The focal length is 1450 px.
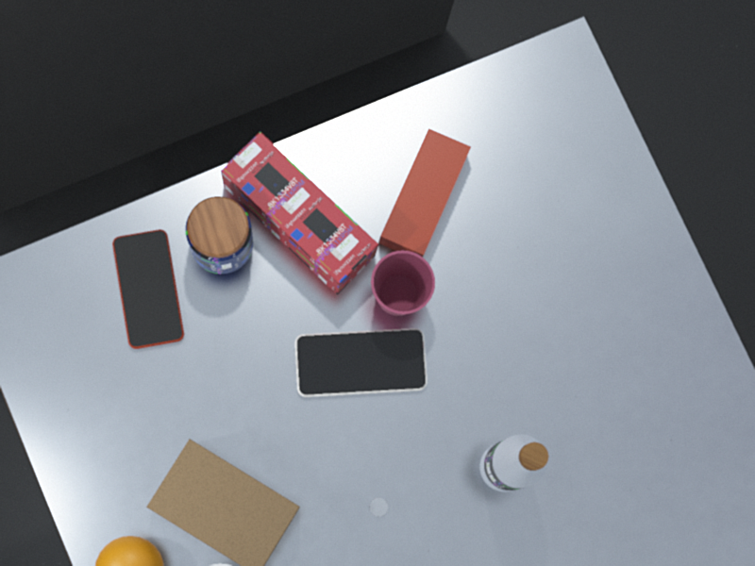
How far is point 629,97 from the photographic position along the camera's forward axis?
2.691 m

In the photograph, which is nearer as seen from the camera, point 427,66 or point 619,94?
point 619,94

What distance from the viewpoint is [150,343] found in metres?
1.781

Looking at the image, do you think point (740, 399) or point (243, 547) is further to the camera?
point (740, 399)

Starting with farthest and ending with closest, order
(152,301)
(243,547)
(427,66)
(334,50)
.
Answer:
(427,66) → (334,50) → (152,301) → (243,547)

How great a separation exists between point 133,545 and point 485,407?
18.01 inches

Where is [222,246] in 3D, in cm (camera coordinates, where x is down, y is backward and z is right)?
(-4.3, -170.9, -18.2)

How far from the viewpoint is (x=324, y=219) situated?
1.749m

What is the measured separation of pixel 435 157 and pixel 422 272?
0.494ft

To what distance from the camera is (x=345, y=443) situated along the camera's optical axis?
5.844ft

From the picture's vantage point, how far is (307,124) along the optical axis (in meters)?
2.646

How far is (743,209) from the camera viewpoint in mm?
2665

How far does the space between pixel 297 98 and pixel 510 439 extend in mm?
1167

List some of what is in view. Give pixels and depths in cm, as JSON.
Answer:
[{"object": "cup", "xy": [402, 282], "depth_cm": 181.7}, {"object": "jar", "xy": [219, 235], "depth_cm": 171.1}]

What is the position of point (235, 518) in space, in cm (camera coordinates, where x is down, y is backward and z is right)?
(27.2, -168.1, -16.4)

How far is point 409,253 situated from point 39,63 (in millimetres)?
634

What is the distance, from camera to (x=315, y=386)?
70.21 inches

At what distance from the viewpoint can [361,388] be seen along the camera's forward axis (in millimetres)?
1786
